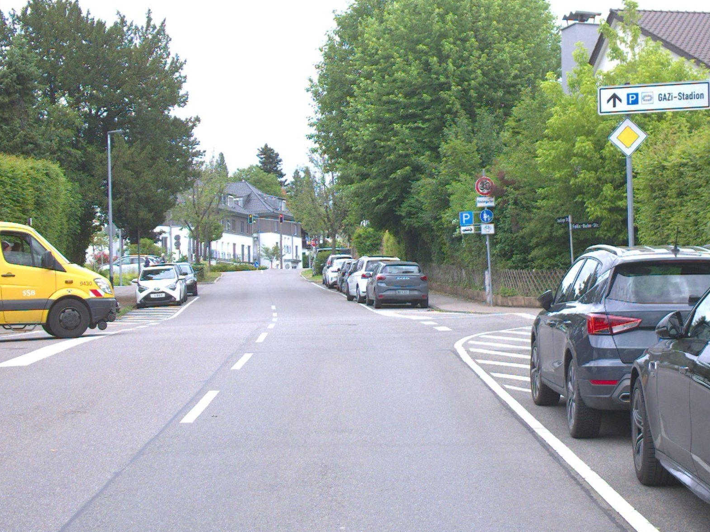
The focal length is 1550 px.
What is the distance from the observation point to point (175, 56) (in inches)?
2422

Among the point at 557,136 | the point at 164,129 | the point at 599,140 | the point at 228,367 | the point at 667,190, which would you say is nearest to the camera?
the point at 228,367

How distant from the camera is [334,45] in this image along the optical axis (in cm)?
6966

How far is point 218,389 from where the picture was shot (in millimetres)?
16843

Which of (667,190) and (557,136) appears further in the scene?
(557,136)

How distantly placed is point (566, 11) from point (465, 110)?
6.73 meters

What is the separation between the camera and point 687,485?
343 inches

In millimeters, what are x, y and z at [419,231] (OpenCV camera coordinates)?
(3102, -1674, 74076)

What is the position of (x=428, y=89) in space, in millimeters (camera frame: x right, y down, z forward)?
(3070, -7359, 64866)

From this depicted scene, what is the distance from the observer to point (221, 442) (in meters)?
12.3

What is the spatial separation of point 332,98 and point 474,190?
1876cm

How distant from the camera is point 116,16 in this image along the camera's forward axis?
62.3 m

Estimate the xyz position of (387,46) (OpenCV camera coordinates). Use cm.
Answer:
(138, -934, 6610)

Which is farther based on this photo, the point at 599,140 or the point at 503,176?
the point at 503,176

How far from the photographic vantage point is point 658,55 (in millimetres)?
45470

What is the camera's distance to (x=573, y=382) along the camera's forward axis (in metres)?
12.9

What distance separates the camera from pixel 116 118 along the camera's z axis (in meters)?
61.2

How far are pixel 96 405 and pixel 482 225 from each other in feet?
111

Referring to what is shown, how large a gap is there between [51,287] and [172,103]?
3309cm

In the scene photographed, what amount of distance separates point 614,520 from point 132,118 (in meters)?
54.1

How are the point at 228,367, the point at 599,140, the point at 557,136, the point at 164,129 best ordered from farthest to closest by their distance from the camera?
the point at 164,129 → the point at 557,136 → the point at 599,140 → the point at 228,367

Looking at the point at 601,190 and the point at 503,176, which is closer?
the point at 601,190

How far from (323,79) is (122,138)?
65.5ft
